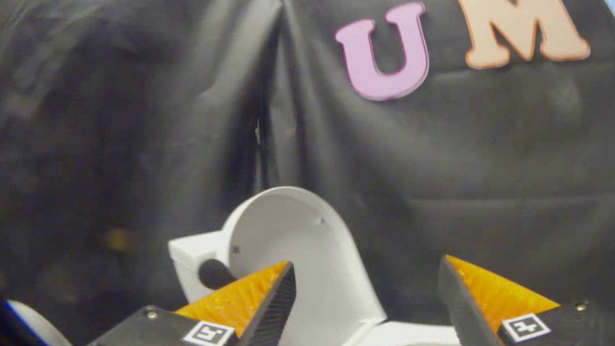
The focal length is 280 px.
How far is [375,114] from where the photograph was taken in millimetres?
796

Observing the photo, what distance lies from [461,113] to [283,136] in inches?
21.89

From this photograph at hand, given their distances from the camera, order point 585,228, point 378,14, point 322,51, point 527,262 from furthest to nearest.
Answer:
point 322,51 → point 378,14 → point 527,262 → point 585,228

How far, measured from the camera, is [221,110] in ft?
2.59

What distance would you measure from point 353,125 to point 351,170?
16.2 cm

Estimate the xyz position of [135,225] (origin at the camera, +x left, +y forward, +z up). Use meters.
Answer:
(0.476, 0.634, -0.164)

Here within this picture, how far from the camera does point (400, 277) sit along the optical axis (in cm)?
77.1

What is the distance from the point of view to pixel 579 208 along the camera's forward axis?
1.399 ft

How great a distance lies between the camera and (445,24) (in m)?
0.60

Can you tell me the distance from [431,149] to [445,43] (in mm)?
353

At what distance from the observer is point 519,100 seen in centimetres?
52.3

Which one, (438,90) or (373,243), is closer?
(438,90)

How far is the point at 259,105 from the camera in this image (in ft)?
2.97

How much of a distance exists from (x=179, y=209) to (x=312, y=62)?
2.275 feet

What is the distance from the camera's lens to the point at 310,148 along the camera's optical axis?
91.3cm

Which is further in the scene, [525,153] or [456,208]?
[456,208]

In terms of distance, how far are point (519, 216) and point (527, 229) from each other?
0.156 feet

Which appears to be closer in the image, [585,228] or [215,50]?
[585,228]

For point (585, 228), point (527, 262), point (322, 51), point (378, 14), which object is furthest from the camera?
point (322, 51)

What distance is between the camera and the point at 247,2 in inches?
33.74

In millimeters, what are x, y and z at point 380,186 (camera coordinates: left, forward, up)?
(-214, 798, -46)

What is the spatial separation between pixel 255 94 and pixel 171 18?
1.455ft

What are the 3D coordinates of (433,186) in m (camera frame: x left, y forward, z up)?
(-0.338, 0.692, -0.044)
